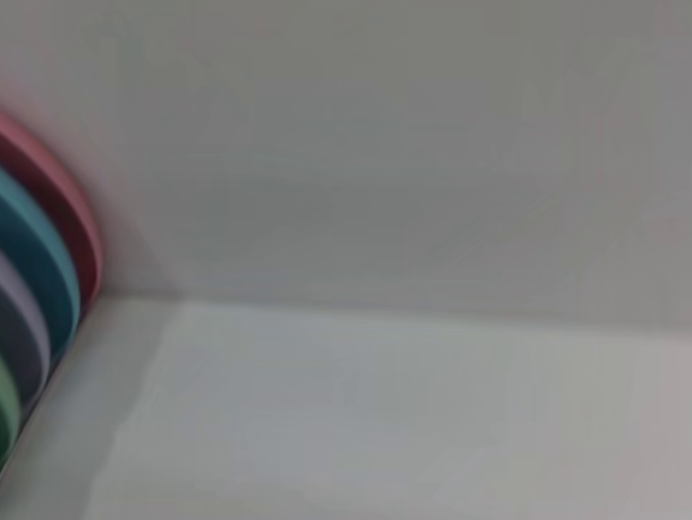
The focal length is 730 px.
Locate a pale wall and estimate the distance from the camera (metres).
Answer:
(402, 129), 0.341 metres

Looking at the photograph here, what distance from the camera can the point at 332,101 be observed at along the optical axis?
0.34 m

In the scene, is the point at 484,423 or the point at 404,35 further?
the point at 484,423

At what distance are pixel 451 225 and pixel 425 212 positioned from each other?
0.053 ft

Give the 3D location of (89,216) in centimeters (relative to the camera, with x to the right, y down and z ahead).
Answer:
(-14.9, -2.6, 42.4)

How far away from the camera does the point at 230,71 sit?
12.96 inches

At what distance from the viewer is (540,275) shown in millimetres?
400

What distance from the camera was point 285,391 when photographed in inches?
16.26

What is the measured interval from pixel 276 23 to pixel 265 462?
0.22 meters

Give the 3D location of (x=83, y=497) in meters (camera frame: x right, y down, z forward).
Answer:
(-0.139, 0.126, 0.390)

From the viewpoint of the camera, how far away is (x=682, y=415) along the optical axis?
1.211ft

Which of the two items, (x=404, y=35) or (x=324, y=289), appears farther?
(x=324, y=289)

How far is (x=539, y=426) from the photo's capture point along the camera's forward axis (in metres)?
0.38

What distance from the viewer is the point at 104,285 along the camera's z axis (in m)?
0.48

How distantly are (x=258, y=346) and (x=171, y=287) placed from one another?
7.4 cm

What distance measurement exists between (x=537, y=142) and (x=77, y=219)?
9.96 inches

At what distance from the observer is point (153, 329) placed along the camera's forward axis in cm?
46.7
